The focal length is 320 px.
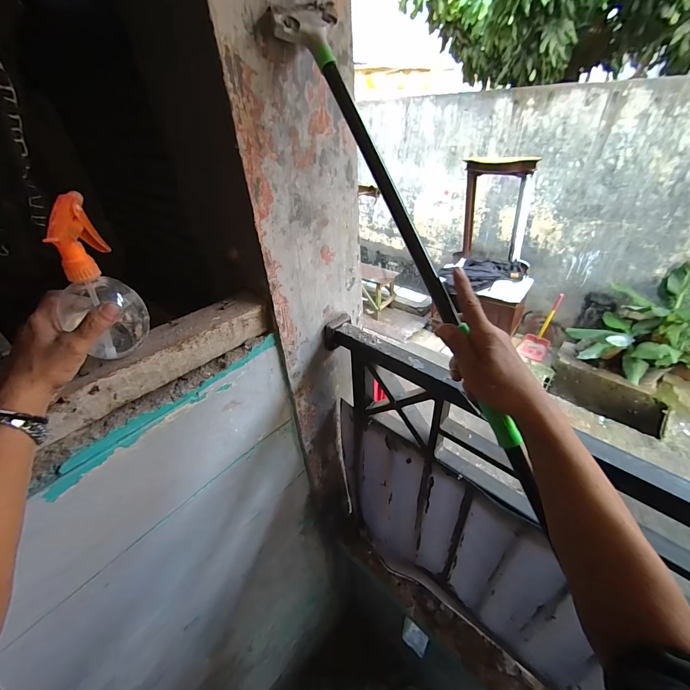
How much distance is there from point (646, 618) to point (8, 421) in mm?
591

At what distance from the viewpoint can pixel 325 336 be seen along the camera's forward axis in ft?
2.15

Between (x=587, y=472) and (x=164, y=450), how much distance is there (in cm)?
54.0

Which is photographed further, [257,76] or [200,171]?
[200,171]

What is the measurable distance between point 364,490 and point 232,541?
1.142 ft

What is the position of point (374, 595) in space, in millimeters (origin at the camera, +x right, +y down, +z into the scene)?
(139, 1187, 1518)

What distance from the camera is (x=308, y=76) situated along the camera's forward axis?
426mm

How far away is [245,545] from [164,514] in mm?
281

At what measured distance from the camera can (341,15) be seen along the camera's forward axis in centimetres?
42.6

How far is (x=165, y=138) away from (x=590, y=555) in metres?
0.82

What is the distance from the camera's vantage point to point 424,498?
0.72m

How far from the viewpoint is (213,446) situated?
1.867ft

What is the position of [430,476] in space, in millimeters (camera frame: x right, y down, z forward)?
(177, 273, 664)

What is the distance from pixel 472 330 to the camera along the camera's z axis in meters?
0.35

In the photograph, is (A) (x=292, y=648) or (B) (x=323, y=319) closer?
(B) (x=323, y=319)

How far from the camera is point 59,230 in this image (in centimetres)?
33.8

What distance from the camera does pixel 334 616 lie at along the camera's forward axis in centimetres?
151.0

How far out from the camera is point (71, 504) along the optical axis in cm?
42.2

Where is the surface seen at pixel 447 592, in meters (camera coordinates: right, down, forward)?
(0.279, 0.673, 0.874)

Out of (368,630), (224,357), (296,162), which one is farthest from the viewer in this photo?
(368,630)

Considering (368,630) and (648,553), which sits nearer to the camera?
(648,553)

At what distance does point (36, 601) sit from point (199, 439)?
0.28 metres

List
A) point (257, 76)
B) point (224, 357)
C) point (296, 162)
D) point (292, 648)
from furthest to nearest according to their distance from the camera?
point (292, 648) > point (224, 357) > point (296, 162) > point (257, 76)
